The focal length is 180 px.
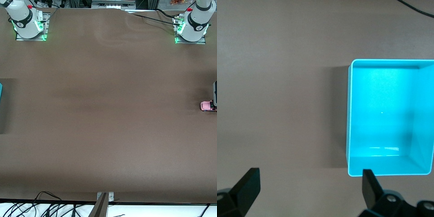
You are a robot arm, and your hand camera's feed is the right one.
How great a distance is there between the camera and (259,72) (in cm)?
52.2

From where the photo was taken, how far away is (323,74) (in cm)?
53.0

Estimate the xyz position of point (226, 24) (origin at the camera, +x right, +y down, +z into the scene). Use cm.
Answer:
(-28.3, -24.1, 49.3)

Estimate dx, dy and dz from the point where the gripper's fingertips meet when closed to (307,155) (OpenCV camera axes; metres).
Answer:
(-0.049, 0.096, 0.414)

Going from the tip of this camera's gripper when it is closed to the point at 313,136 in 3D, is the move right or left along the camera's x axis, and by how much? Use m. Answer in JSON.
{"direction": "left", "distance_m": 0.027}

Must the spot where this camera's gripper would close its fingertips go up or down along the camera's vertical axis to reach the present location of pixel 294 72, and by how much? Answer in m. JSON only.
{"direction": "up", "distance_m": 0.170}

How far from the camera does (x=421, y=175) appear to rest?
0.606 m

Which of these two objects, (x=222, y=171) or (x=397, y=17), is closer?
(x=397, y=17)

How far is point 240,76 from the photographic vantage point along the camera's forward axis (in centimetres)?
52.2

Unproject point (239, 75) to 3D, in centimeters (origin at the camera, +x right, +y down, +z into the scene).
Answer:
(-25.7, -9.9, 52.1)

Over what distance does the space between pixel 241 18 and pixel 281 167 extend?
47.2 cm

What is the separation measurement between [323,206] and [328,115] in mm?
331

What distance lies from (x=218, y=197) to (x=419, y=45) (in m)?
0.597

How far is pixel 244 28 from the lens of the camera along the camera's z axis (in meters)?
0.497

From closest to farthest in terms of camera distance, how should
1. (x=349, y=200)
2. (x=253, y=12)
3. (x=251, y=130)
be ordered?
(x=253, y=12), (x=251, y=130), (x=349, y=200)

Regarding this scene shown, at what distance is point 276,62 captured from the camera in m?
0.518

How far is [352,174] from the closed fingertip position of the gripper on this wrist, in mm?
371

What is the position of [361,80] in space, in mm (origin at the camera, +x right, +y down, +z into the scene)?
(110, -85, 537)

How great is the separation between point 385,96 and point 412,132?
157 millimetres

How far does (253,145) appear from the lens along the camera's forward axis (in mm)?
565

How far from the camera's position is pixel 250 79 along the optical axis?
52.5cm

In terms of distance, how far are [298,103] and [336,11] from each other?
11.45 inches

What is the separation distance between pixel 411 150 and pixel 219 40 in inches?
27.14

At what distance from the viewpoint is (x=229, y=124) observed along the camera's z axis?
0.549 meters

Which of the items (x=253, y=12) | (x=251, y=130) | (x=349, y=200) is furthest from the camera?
(x=349, y=200)

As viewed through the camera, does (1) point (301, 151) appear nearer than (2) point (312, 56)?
No

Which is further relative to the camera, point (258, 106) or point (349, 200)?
point (349, 200)
